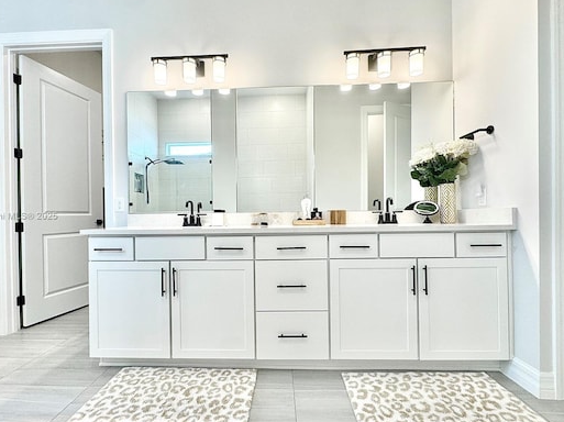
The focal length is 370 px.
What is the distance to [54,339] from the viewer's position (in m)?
2.80

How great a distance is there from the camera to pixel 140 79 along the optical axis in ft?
9.33

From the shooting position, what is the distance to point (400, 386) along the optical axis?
6.66 feet

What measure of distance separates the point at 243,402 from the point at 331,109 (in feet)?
6.70

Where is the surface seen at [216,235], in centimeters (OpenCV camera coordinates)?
(-40, 15, 222)

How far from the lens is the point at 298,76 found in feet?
9.31

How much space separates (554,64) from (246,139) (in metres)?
1.85

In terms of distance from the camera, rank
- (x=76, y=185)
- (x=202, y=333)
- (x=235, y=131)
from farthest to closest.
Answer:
(x=76, y=185) > (x=235, y=131) > (x=202, y=333)

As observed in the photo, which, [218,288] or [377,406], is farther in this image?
[218,288]

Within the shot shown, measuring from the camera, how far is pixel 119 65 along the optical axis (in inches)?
112

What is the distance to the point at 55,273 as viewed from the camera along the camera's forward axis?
3.36 m

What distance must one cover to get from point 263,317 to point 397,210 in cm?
129

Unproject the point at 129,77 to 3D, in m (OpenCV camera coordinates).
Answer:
(-1.17, -1.02, 2.84)

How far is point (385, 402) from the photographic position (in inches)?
72.6

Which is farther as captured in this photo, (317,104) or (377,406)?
(317,104)

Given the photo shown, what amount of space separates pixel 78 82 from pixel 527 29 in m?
3.91

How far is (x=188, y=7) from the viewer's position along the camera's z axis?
2829 millimetres

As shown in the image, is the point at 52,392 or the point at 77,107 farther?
the point at 77,107

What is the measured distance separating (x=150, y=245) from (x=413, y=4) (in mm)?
2539

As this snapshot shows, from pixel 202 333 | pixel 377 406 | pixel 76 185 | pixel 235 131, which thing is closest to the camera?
pixel 377 406

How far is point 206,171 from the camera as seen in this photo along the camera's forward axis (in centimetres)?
281

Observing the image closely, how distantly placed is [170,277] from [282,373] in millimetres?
873

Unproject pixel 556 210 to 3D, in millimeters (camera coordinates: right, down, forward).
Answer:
(1363, -2, 1914)
